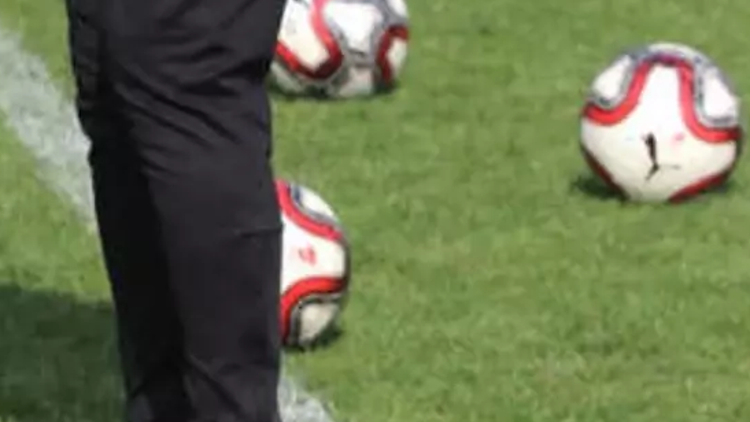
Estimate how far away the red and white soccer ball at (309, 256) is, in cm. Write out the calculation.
Edge pixels: (302, 184), (307, 351)
Real size ≈ 28.3 cm
Size in the image = √((307 − 302)² + (351 − 184)²) = 167 px
Focal length ≈ 3780 px
Distance = focal length × real size / size in the image = 3780 × 28.3 / 167 = 640.6 cm
